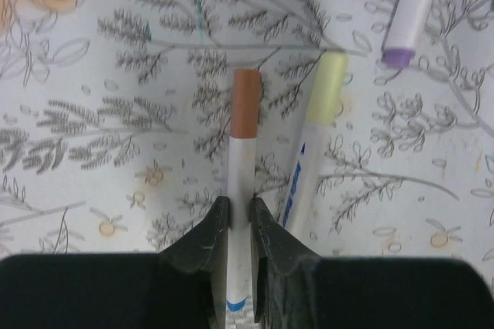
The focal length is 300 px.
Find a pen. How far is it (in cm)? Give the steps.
Pixel: (329, 81)
Edges: (299, 140), (324, 147)
Apparent size = sqrt((324 - 299)^2 + (147 - 140)^2) = 26 px
Real size: about 1.2 cm
Distance = focal length * real size / apparent size = 300 * 1.2 / 26 = 13.8 cm
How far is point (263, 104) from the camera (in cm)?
14.1
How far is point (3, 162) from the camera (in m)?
0.156
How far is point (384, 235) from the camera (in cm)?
15.4
